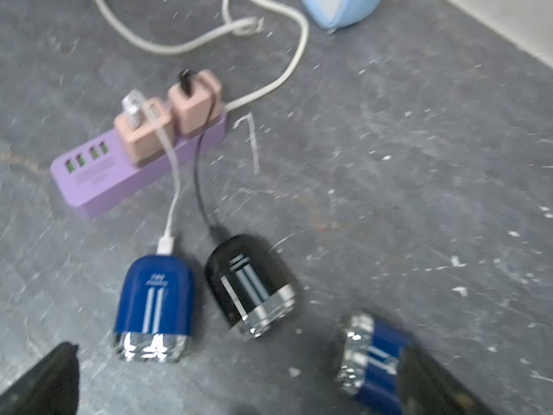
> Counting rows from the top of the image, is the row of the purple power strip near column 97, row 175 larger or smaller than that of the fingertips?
smaller
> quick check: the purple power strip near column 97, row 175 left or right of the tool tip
left
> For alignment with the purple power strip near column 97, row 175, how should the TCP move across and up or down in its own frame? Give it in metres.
left by 0.125 / down by 0.044
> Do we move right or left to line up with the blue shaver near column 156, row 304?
left
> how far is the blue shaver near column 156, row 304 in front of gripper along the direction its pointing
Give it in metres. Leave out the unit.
0.111
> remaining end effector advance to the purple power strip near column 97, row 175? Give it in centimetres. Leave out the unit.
18.6
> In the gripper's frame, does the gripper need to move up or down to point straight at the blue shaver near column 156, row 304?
down
